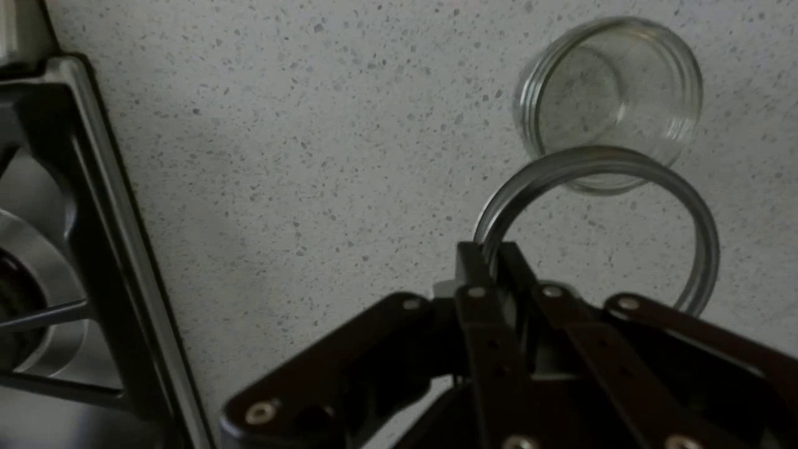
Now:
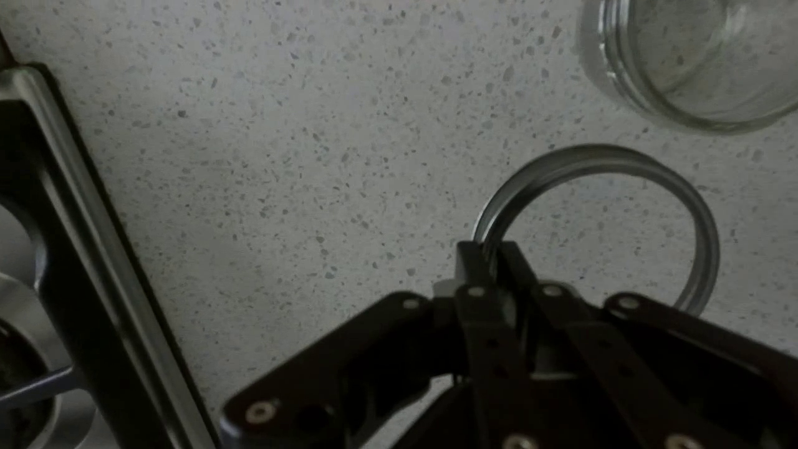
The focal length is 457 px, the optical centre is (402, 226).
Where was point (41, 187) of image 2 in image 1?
[76, 158]
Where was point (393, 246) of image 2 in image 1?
[354, 236]
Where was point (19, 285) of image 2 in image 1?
[24, 225]
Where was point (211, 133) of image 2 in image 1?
[218, 129]
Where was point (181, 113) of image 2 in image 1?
[195, 111]
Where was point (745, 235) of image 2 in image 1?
[617, 262]
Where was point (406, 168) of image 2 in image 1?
[371, 179]
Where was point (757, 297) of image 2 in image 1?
hidden
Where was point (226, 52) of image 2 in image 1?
[239, 68]
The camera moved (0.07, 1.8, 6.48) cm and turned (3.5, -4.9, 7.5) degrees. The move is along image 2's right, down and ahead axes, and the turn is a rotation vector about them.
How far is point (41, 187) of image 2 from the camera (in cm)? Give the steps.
Match in image 1: (76, 158)
Lens distortion: small
Without the rotation = (76, 158) rotated by (-3.5, 4.9, -7.5) degrees = (129, 227)
Parallax in x = 129 - 41 = 88 px
Pixels from centre = 129 - 402 = -273 px
Depth = (focal length * move right - pixels from centre * move ahead) / parallax = (457 * 0.07 - (-273) * 6.48) / 88 = (31.99 - (-1769.04)) / 88 = 1801.03 / 88 = 20.5 cm
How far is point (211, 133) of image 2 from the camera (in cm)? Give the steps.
Match in image 1: (218, 129)
Lens distortion: small
Without the rotation = (218, 129) rotated by (-3.5, 4.9, -7.5) degrees = (255, 182)
Parallax in y = 182 - 133 = 49 px
Pixels from centre = 182 - 226 = -44 px
Depth = (focal length * move down - pixels from centre * move ahead) / parallax = (457 * 1.8 - (-44) * 6.48) / 49 = (822.6 - (-285.12)) / 49 = 1107.72 / 49 = 22.6 cm
